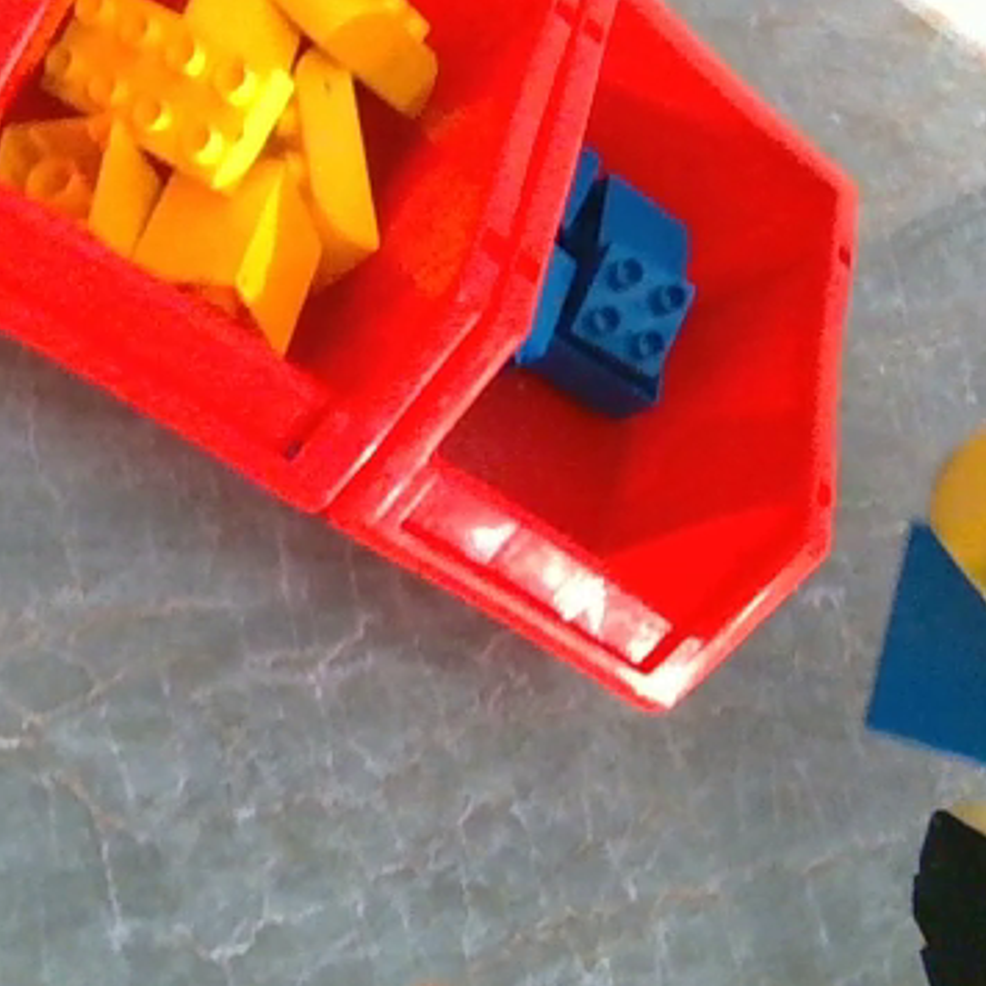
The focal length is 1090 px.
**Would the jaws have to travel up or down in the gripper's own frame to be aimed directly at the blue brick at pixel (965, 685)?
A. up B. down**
B

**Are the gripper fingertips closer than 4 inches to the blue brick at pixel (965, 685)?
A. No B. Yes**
A

